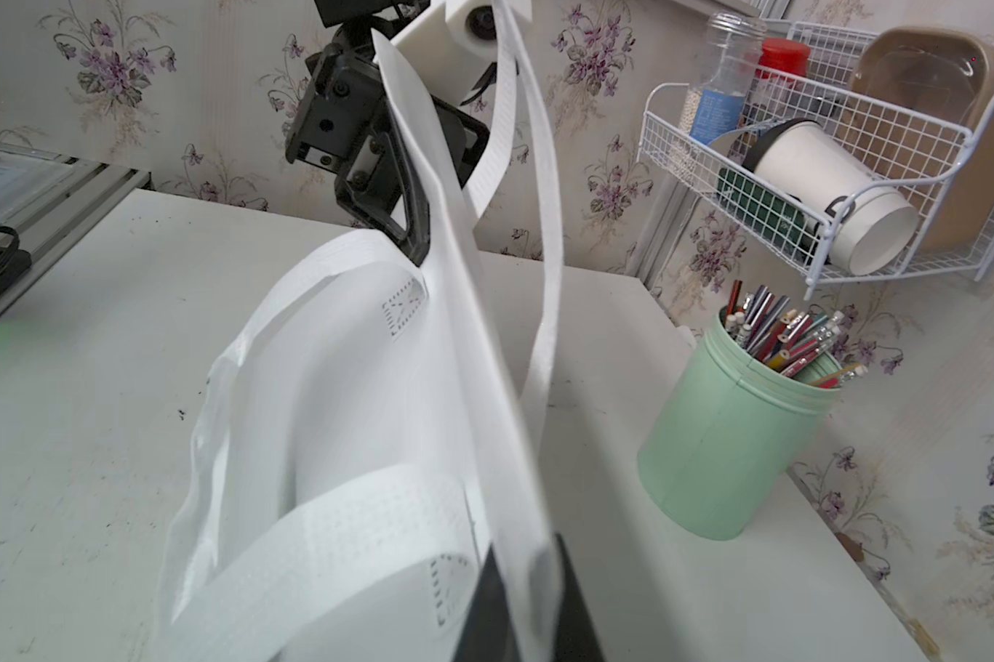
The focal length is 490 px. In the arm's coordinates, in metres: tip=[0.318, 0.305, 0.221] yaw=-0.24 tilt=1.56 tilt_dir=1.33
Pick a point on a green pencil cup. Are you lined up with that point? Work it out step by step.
Green pencil cup: pixel (739, 416)
Spot straight below the gripper: (521, 558)
Offset right in the image ≈ 0.204 m
Offset up in the image ≈ 0.219 m
Image right, in the arm's axes = (cos(yaw), sin(yaw)) = (cos(-0.24), sin(-0.24)) = (0.971, -0.238)
Image up, in the arm's axes = (-sin(yaw), cos(yaw)) = (0.238, 0.971)
Move = offset right × image right + offset up × image up = 0.204 × (0.971, -0.238) + 0.219 × (0.238, 0.971) = (0.250, 0.164) m
New position = tip + move = (0.318, 0.305) + (0.250, 0.164) = (0.568, 0.469) m
Distance to move = √(0.250² + 0.164²) = 0.299 m
Lined up (within 0.02 m)? 0.299 ≥ 0.02, so no
